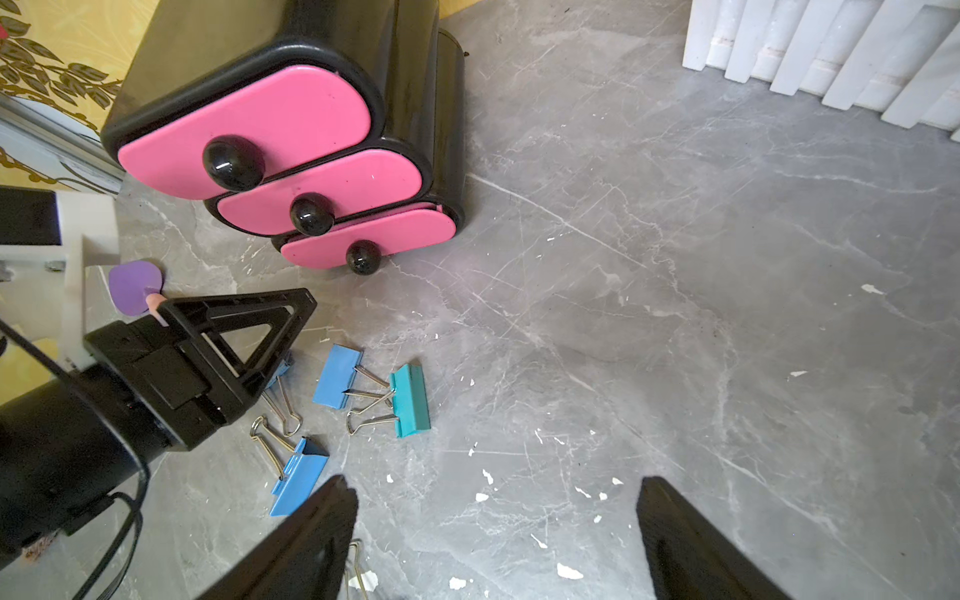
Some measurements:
<question>Which direction, right or left, do you sweep the knob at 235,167 to get it farther from the gripper, as the camera sees it?</question>
<answer>left</answer>
<question>In a selfie-style mirrored version of this photo, is the drawer at 298,113 on the left side?</question>
<answer>no</answer>
<question>Placing a thin print of this photo face up on a lightbox and looking down, which side would the drawer at 298,113 appear on: left or right?</question>
<answer>left</answer>
<question>Which side edge of the image, left or right, would the knob reach if pushed sideways along the longest route out?</question>
<answer>right</answer>
